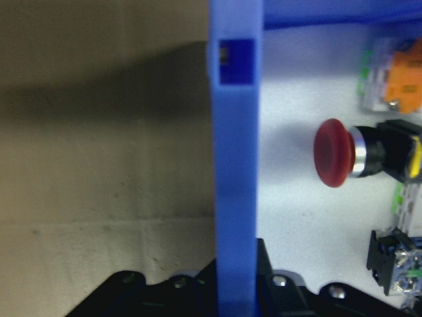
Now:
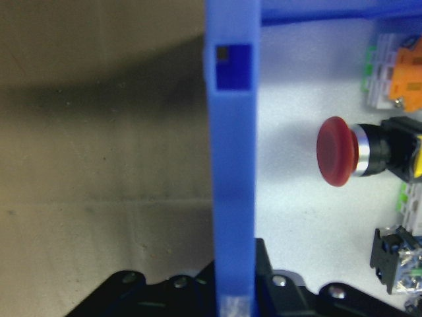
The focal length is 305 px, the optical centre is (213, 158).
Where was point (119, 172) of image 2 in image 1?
[134, 194]
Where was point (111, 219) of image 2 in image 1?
[126, 236]
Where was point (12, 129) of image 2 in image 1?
[40, 158]
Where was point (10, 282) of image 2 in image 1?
[31, 294]
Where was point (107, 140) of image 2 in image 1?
[125, 167]
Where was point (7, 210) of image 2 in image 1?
[32, 229]
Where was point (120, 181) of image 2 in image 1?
[135, 203]
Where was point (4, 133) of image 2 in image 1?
[32, 162]
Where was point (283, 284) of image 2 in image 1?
on the gripper
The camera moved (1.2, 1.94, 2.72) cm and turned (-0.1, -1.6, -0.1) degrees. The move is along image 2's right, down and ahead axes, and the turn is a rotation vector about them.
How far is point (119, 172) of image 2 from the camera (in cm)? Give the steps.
Match in image 1: (134, 194)
Lens distortion: small
Corrected for the turn = (134, 194) rotated by (0.1, 1.6, 0.1) degrees = (143, 193)
Shift in x = 143 − 119 = 24 px
Pixels from centre = 143 − 213 = -70 px
Depth = (focal length × move right − pixels from centre × move ahead) ÷ shift = (305 × 1.2 − (-70) × 2.72) ÷ 24 = (366 − (-190.4)) ÷ 24 = 556.4 ÷ 24 = 23.2 cm
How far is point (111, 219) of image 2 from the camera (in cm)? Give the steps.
Match in image 1: (126, 236)
Lens distortion: small
Corrected for the turn = (126, 236) rotated by (0.1, 1.6, 0.1) degrees = (135, 235)
Shift in x = 135 − 111 = 24 px
Pixels from centre = 135 − 213 = -78 px
Depth = (focal length × move right − pixels from centre × move ahead) ÷ shift = (305 × 1.2 − (-78) × 2.72) ÷ 24 = (366 − (-212.16)) ÷ 24 = 578.16 ÷ 24 = 24.1 cm
